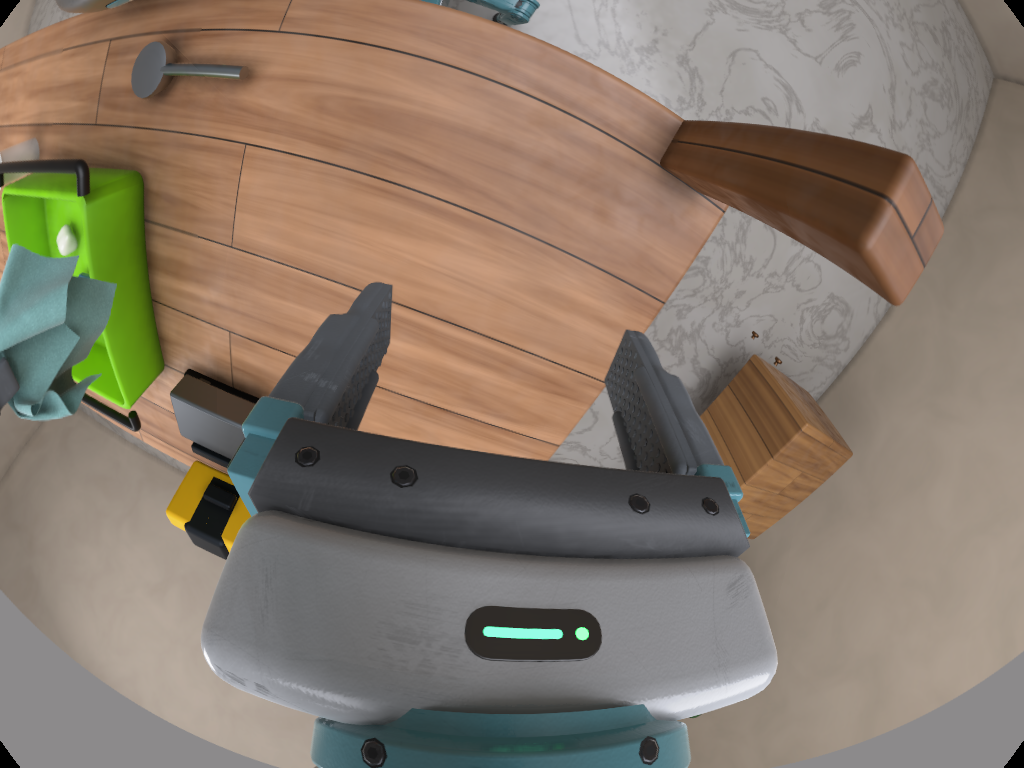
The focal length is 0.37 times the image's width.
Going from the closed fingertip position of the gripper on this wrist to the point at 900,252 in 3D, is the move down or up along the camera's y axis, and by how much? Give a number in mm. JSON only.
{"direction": "up", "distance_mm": 40}

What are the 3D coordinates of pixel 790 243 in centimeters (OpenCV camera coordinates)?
(105.7, -53.3, 108.4)

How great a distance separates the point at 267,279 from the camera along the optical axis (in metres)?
0.380

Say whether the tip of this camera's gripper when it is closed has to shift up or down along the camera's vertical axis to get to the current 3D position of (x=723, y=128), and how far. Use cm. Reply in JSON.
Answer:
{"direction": "up", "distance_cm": 18.0}

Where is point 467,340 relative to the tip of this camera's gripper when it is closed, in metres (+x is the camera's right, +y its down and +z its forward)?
(-0.050, -0.031, 0.288)

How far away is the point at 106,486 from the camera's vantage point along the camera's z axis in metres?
1.502

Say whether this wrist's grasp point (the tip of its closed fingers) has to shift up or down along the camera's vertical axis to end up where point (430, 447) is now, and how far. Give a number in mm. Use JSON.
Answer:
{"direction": "down", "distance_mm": 32}

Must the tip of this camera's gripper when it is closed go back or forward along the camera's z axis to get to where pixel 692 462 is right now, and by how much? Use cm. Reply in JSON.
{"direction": "back", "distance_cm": 5.9}

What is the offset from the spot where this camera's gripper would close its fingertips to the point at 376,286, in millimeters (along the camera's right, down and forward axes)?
(-49, -16, -20)

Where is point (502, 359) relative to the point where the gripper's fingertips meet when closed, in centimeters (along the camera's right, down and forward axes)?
(-0.9, -1.0, 30.5)

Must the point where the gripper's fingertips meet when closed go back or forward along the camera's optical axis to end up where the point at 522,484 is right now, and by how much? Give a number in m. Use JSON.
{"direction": "back", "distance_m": 0.088}

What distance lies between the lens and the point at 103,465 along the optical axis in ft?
5.153

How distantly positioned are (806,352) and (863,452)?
58.2 centimetres

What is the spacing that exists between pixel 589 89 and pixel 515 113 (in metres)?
0.074

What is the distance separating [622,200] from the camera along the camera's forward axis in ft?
1.106

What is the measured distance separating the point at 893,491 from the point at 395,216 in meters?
2.021

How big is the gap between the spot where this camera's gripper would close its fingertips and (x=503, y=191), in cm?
24.7

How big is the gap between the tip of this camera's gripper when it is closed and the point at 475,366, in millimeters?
314

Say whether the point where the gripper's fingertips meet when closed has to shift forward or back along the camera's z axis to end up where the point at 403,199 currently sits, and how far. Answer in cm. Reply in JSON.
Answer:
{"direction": "forward", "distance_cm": 18.4}

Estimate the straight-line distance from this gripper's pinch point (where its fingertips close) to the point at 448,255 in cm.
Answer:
25.9
